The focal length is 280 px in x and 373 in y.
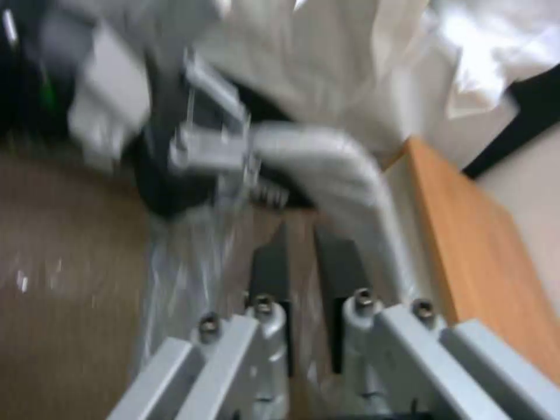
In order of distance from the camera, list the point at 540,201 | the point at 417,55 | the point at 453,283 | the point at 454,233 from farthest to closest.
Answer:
1. the point at 540,201
2. the point at 417,55
3. the point at 454,233
4. the point at 453,283

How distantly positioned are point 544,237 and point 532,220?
3.1 cm

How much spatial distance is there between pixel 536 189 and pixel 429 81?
31.1cm

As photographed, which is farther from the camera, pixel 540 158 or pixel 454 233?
pixel 540 158

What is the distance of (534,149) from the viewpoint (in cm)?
58.1

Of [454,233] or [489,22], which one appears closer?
[454,233]

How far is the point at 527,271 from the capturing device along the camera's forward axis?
0.495m

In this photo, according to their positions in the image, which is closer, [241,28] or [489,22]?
[241,28]

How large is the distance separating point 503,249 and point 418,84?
0.249 meters

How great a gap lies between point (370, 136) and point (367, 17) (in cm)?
24.4

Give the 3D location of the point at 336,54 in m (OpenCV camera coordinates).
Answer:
(0.068, -0.144, 0.348)

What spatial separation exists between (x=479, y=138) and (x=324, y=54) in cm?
42.0

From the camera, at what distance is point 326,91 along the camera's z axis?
1.255ft

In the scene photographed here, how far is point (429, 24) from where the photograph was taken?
41.1cm

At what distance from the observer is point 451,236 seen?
0.368 m

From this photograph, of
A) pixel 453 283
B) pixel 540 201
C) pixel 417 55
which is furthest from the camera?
pixel 540 201

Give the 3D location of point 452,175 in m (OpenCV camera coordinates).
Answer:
(0.279, -0.043, 0.462)

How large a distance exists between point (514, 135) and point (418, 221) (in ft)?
1.270

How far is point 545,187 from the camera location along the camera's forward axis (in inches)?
21.70

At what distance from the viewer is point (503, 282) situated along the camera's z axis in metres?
0.412

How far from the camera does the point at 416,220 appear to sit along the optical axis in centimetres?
39.1

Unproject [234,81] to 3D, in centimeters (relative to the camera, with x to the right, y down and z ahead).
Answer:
(-6.6, -13.6, 39.5)

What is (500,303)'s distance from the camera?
1.242 feet
